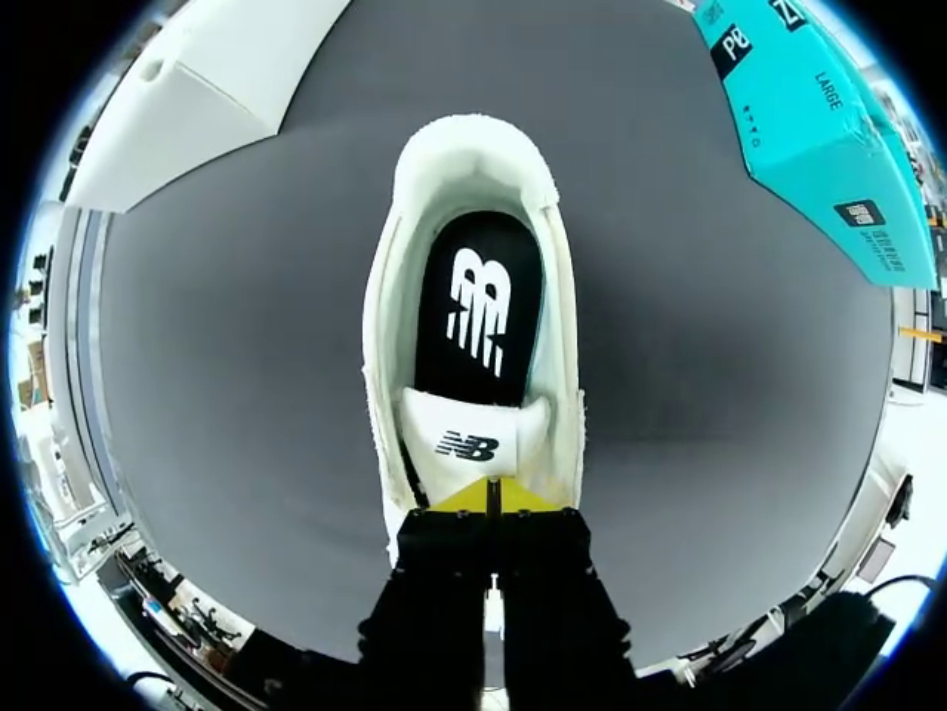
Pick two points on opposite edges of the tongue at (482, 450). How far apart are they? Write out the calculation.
True size ~ 4.8 cm
Opposite edges: (405, 445), (537, 455)
Apparent size = sqrt((537 - 405)**2 + (455 - 445)**2) = 132 px
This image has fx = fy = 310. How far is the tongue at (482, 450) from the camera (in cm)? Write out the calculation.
Depth = focal length * true size / apparent size = 310 * 4.8 / 132 = 11.3 cm
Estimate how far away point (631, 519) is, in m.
0.22
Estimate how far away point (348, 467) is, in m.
0.20
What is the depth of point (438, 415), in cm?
10.6
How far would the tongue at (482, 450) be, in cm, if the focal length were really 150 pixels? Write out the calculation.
Depth = focal length * true size / apparent size = 150 * 4.8 / 132 = 5.5 cm
